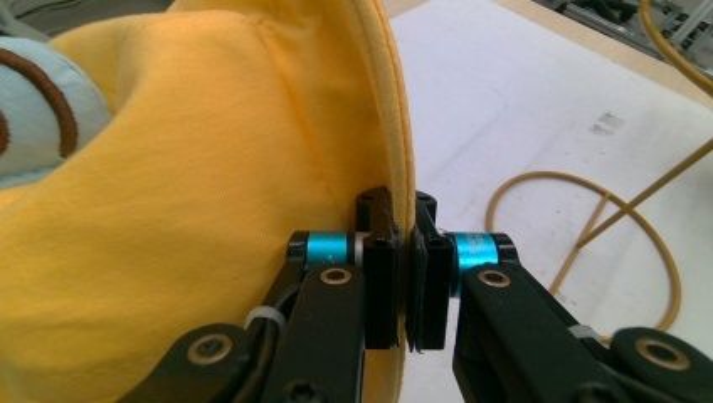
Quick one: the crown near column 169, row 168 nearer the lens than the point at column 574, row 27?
yes

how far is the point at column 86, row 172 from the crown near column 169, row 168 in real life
2.0 cm

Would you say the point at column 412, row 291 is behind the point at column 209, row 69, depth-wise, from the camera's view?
no

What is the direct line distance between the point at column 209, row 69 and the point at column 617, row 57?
59.2 cm

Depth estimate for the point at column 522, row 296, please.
6.6 cm

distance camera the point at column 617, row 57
51.0 cm

